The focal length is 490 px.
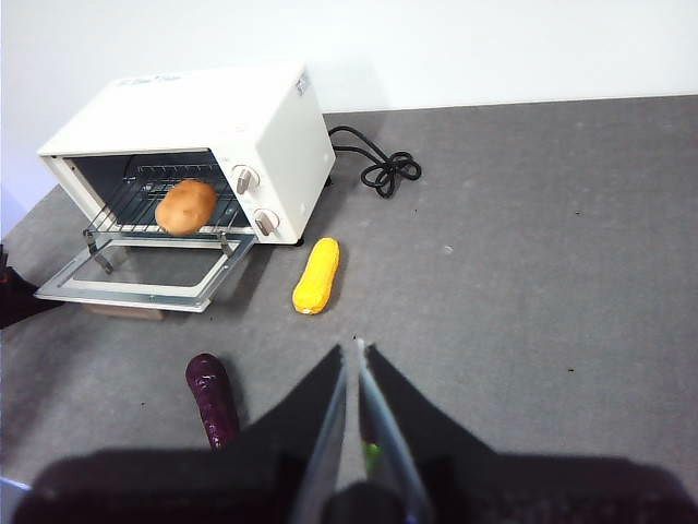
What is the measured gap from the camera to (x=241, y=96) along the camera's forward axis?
675 millimetres

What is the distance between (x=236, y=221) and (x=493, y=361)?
42.2 cm

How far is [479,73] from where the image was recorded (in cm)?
86.1

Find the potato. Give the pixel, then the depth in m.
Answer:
(187, 205), 0.647 m

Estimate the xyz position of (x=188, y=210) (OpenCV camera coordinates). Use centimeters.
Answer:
(-22.2, -6.6, 64.5)

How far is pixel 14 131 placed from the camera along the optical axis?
1.254 metres

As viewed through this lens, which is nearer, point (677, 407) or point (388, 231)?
point (677, 407)

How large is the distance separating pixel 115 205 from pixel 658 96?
0.892 meters

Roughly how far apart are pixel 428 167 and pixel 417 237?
0.529 feet

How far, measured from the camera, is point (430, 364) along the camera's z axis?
0.567 meters

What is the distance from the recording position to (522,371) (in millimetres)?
535

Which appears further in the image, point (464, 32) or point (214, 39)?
point (214, 39)

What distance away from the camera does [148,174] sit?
791 millimetres

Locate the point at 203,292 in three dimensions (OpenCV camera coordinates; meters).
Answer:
(-0.199, 0.041, 0.635)

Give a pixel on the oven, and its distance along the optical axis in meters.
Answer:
(196, 110), 0.676 meters

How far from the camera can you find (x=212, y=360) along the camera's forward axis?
0.596 metres

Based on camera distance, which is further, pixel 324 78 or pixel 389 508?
pixel 324 78

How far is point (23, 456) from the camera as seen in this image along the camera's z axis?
60.2 cm

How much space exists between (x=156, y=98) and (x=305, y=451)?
0.763m
